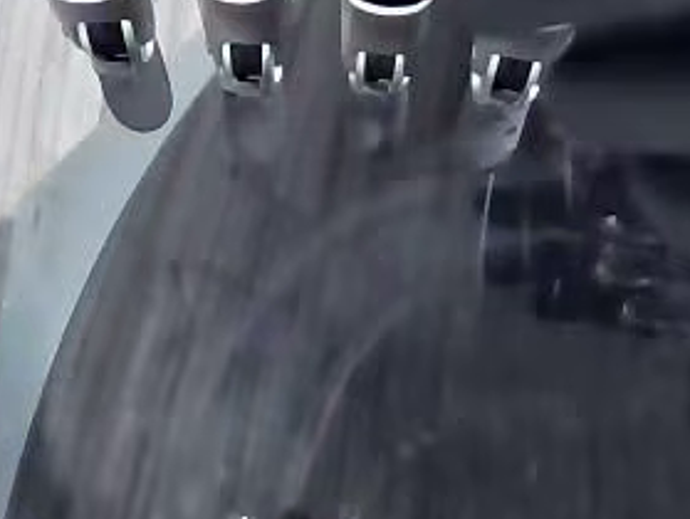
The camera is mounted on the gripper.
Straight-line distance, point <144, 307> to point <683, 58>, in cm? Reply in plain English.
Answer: The straight-line distance between point <144, 307> and point <683, 58> is 21.7 cm.
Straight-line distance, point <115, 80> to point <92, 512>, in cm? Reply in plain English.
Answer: The straight-line distance between point <115, 80> and point <92, 512> is 13.9 cm.
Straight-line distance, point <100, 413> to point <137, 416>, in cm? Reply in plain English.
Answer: The straight-line distance between point <100, 413> and point <137, 416> is 1.5 cm.
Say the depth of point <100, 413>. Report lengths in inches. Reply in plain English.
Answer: Along the camera's viewing axis, point <100, 413> is 10.0 in out.
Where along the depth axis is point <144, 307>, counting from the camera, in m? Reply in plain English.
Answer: From the lens, point <144, 307> is about 0.259 m away.
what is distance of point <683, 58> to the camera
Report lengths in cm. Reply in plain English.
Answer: From where the picture was taken, point <683, 58> is about 7.0 cm away.
